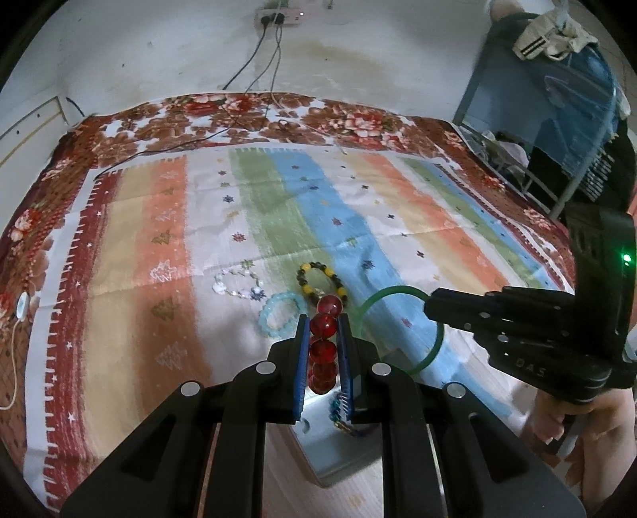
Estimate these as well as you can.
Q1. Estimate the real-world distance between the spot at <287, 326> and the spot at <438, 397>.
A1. approximately 259 mm

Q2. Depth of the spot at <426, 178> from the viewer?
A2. approximately 789 mm

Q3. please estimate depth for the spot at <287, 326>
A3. approximately 307 mm

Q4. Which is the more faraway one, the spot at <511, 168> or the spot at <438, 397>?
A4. the spot at <511, 168>

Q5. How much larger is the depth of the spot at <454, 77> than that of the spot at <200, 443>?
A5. approximately 933 mm

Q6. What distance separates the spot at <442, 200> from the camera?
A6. approximately 699 mm

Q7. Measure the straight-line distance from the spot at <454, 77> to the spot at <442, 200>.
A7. approximately 1036 mm

